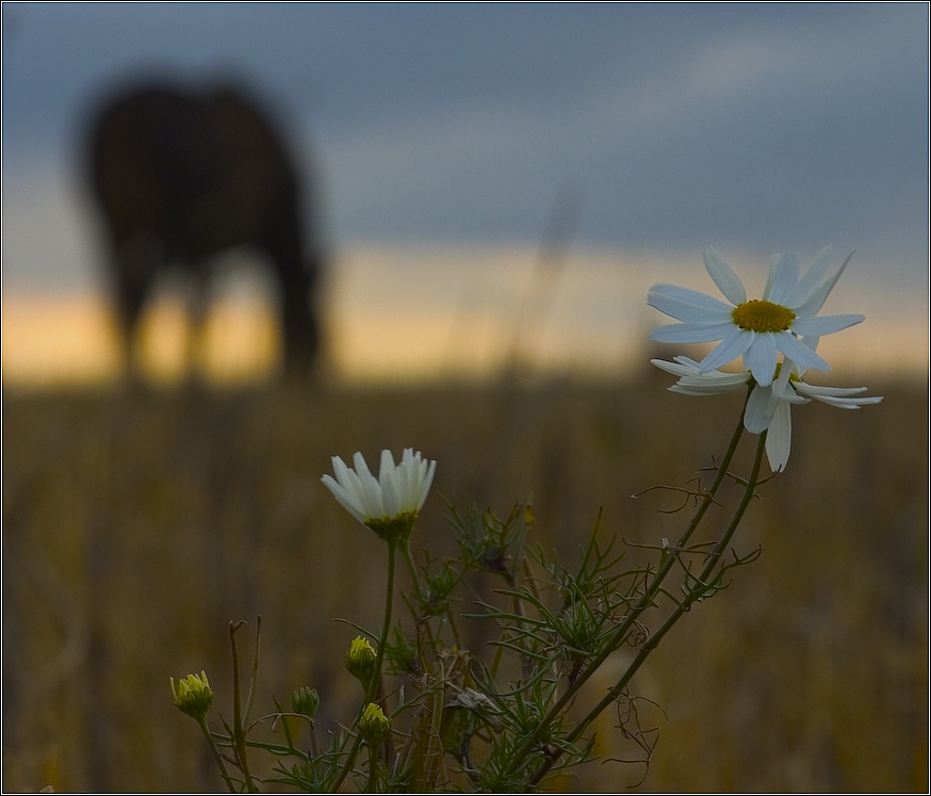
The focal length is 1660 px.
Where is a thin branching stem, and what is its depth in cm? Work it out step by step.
Pixel: (634, 611)
Opposite edges: (512, 774), (749, 393)
Span in the image = √((749 - 512)² + (774 - 393)²) = 449 px
Actual span ≈ 9.4 cm
Distance from the camera = focal length · actual span / span in the image = 1660 · 9.4 / 449 = 34.8 cm
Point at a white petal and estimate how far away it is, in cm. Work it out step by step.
Pixel: (691, 332)
Opposite edges: (648, 336), (736, 328)
Span in the image = √((736 - 648)² + (336 - 328)²) = 88 px
Actual span ≈ 1.8 cm
Distance from the camera = focal length · actual span / span in the image = 1660 · 1.8 / 88 = 34.0 cm
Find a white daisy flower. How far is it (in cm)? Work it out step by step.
Pixel: (765, 398)
Opposite edges: (652, 361), (878, 402)
Span in the image = √((878 - 652)² + (402 - 361)²) = 230 px
Actual span ≈ 4.7 cm
Distance from the camera = focal length · actual span / span in the image = 1660 · 4.7 / 230 = 33.9 cm
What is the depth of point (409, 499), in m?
0.370
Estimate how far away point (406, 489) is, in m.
0.371
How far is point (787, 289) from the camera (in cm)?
35.1
